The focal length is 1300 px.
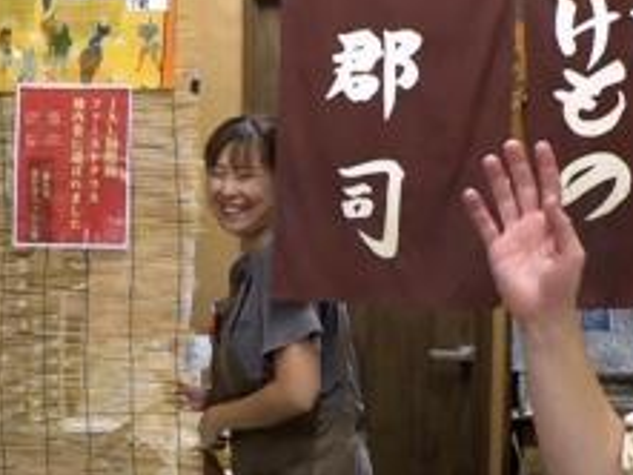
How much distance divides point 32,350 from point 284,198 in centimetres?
68

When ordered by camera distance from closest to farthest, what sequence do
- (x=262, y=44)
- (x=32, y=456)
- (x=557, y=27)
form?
1. (x=557, y=27)
2. (x=32, y=456)
3. (x=262, y=44)

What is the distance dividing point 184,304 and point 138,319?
9cm

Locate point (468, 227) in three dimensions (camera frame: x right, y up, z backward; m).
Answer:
(0.24, 0.02, -2.07)

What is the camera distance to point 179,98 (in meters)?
2.48

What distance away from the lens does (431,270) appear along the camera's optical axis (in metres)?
2.06

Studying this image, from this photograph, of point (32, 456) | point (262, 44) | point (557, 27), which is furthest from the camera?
point (262, 44)

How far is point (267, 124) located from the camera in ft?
11.1

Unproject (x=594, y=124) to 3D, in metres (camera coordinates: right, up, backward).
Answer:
(0.44, 0.18, -2.07)

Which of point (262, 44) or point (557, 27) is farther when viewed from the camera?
point (262, 44)

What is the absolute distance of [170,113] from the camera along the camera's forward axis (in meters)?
2.48

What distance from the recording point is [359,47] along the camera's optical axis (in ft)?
6.93

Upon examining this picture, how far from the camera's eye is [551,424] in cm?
168

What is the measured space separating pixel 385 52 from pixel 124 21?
2.00 ft

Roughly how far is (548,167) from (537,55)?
366 mm

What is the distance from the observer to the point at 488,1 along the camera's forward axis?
2.11m

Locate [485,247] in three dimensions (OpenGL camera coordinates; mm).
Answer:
(254, -16, -1957)

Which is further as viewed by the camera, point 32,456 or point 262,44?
point 262,44

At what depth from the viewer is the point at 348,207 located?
82.6 inches

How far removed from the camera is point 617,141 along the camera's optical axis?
207 cm

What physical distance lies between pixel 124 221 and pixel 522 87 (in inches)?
32.5

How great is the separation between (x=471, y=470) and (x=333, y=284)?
3.45m
